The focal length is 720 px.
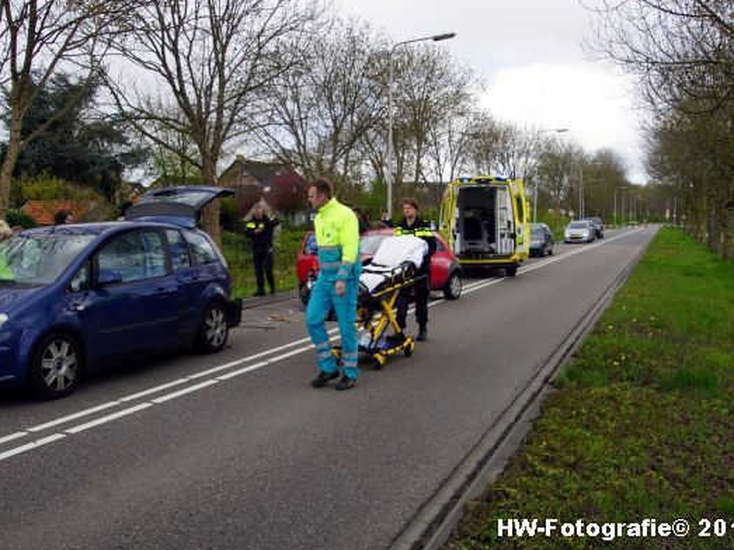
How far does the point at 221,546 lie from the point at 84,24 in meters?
11.9

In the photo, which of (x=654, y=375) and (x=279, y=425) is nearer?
(x=279, y=425)

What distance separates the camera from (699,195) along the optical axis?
41.0m

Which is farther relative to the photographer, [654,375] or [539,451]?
[654,375]

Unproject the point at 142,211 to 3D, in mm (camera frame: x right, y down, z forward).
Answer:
(-3456, -983, 10941)

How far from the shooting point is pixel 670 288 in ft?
52.5

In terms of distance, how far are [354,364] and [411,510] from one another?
303cm

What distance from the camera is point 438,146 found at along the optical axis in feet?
132

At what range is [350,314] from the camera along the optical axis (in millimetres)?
6970

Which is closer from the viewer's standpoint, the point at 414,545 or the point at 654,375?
the point at 414,545

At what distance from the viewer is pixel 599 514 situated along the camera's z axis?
3.97 metres

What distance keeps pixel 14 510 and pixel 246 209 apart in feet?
151

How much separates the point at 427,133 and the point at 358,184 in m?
4.67

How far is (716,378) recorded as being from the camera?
279 inches

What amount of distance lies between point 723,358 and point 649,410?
8.66 feet

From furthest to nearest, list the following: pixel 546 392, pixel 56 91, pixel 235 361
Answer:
pixel 56 91 > pixel 235 361 > pixel 546 392

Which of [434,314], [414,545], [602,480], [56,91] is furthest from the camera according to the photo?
[56,91]

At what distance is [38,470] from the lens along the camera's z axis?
4.61 metres

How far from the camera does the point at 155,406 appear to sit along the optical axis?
6211 millimetres

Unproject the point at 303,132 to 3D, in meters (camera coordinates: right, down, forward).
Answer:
(-2.60, -5.87, 29.42)

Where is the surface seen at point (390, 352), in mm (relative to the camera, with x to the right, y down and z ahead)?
(274, 896, 8232)

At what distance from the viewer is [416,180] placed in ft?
130

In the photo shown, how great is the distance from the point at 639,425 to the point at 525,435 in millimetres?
920
